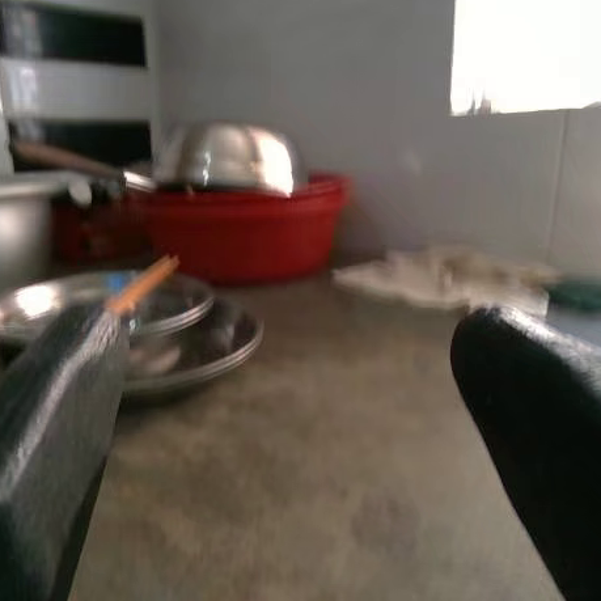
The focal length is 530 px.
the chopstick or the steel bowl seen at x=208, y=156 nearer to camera the chopstick
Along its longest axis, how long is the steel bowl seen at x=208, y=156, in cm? roughly 16.8 cm
